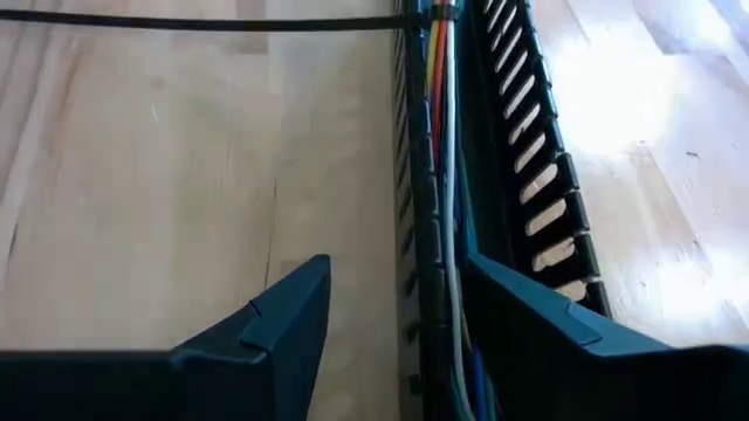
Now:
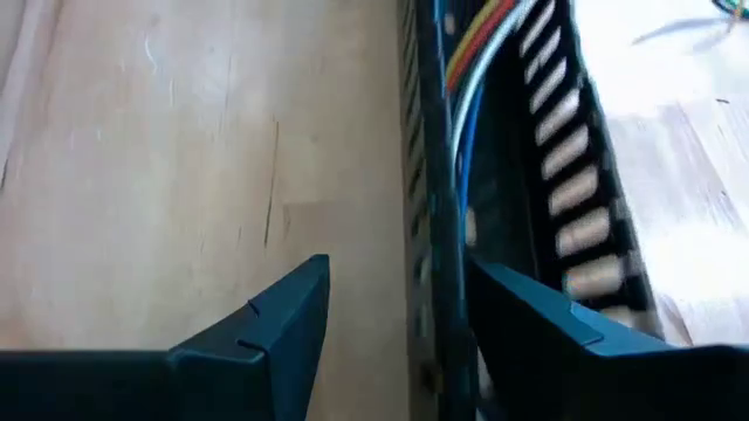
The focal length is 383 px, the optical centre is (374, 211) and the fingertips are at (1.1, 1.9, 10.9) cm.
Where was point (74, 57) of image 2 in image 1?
[82, 123]
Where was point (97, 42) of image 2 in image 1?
[105, 106]
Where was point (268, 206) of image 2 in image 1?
[266, 263]
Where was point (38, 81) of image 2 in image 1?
[47, 153]
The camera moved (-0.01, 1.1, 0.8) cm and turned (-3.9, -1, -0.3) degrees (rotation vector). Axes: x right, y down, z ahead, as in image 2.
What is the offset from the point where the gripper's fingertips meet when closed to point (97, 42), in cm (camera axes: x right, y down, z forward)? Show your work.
Match in image 1: (105, 106)
Lens distortion: small
Corrected for the turn = (105, 106) rotated by (3.9, 1, 0.3) degrees = (110, 77)
Disparity in y = 77 - 42 = 35 px
Pixels from centre = 77 - 211 = -134 px
Depth = (focal length * move down - pixels from centre * move ahead) / disparity = (383 * 1.1 - (-134) * 0.8) / 35 = (421.3 - (-107.2)) / 35 = 528.5 / 35 = 15.1 cm
Right of the camera ~ -11.1 cm
Down from the camera ~ -6.7 cm
From the fingertips = (right, down, depth) - fingertips = (-11.1, -6.7, 15.1) - (1.1, 1.9, 10.9) = (-12.2, -8.6, 4.2) cm
Is that point where the fingertips would close? no
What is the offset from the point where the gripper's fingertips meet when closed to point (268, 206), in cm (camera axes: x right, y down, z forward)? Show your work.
Match in image 1: (266, 263)
Lens distortion: small
Corrected for the turn = (266, 263) rotated by (3.9, 1, 0.3) degrees = (274, 236)
Disparity in y = 236 - 206 = 30 px
Pixels from centre = 236 - 211 = 25 px
Depth = (focal length * move down - pixels from centre * move ahead) / disparity = (383 * 1.1 - 25 * 0.8) / 30 = (421.3 - 20) / 30 = 401.3 / 30 = 13.4 cm
Right of the camera = (x - centre x) * depth / focal length = (268 - 374) * 13.4 / 383 = -3.7 cm
Down from the camera = (y - centre y) * depth / focal length = (206 - 211) * 13.4 / 383 = -0.2 cm
From the fingertips = (right, down, depth) - fingertips = (-3.7, -0.2, 13.4) - (1.1, 1.9, 10.9) = (-4.8, -2.1, 2.5) cm
Is that point where the fingertips would close? no
